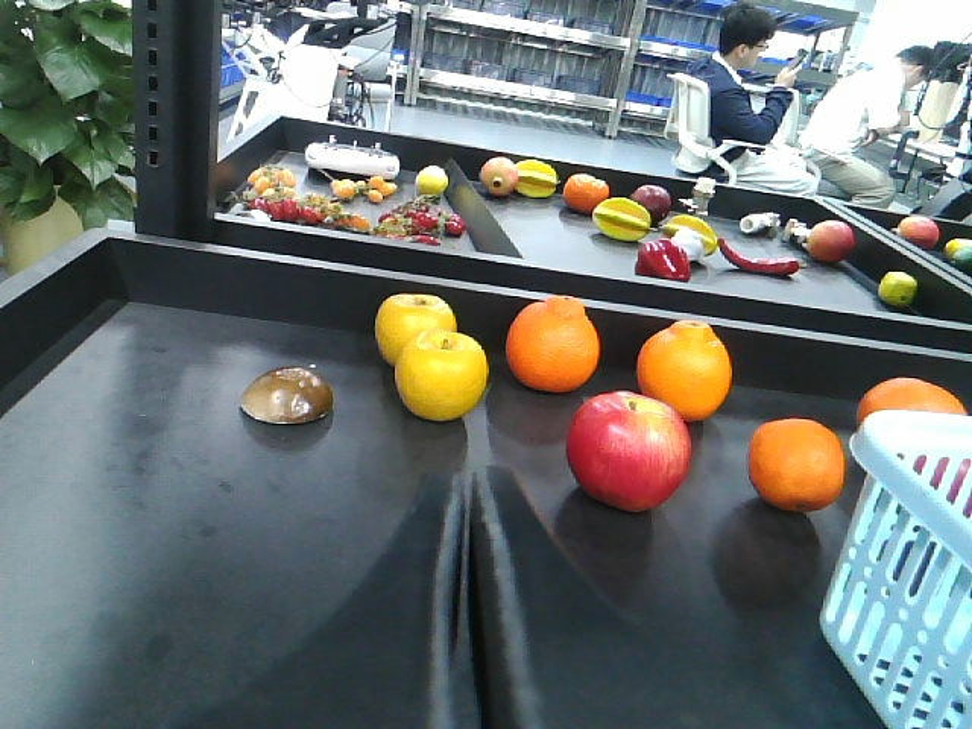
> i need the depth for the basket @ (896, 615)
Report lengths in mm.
Approx. 431mm.
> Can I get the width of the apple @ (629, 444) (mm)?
Approx. 95mm.
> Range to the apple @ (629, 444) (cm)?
Approx. 56.7cm.
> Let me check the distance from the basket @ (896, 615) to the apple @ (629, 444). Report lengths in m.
Approx. 0.197m.
